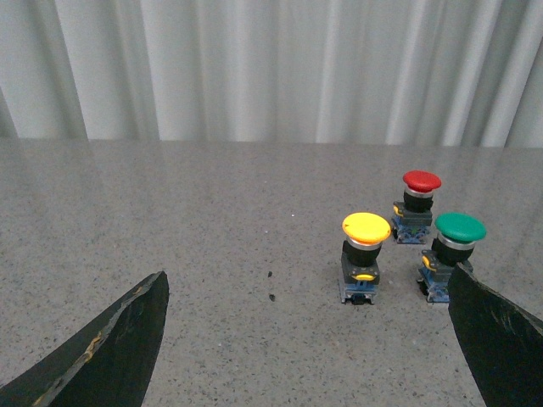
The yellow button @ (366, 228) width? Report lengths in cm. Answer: Roughly 3.7 cm
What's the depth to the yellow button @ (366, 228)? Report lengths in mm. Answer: Roughly 273 mm
